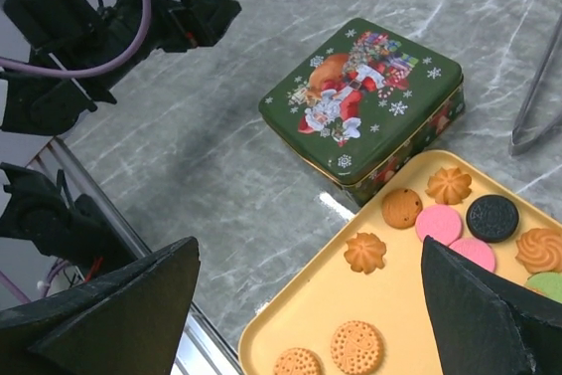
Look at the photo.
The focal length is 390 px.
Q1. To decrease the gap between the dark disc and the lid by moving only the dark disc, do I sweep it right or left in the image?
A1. left

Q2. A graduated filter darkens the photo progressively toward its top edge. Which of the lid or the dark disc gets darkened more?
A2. the lid

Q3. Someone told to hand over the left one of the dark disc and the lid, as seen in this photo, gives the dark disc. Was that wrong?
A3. yes

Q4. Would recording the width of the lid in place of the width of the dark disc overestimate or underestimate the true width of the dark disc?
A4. overestimate

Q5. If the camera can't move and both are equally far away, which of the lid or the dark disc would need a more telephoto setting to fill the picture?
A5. the dark disc

